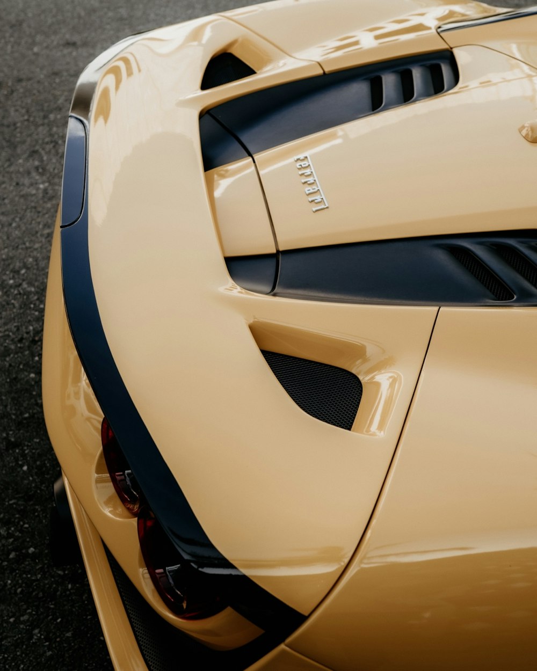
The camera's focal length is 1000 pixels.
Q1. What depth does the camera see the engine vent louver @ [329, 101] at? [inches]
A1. about 79.6 inches

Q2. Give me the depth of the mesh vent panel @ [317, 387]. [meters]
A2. about 1.655 meters

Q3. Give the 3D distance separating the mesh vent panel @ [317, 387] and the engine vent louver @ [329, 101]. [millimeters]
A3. about 671 millimeters

